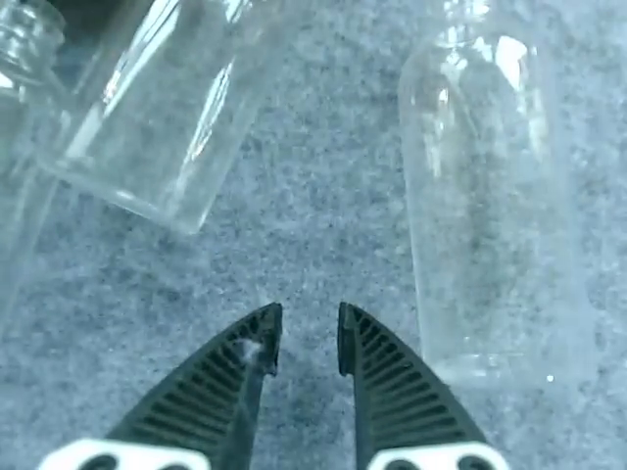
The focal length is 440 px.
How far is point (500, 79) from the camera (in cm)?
14.7
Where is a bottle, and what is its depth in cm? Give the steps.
Location: (506, 318)
Opposite edges: (408, 202), (569, 186)
Span in the image = sqrt((569 - 408)^2 + (202 - 186)^2) = 162 px
Physical span: about 5.3 cm
Distance from the camera = focal length * physical span / span in the image = 440 * 5.3 / 162 = 14.4 cm
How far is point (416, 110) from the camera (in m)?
0.144
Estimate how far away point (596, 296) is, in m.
0.141
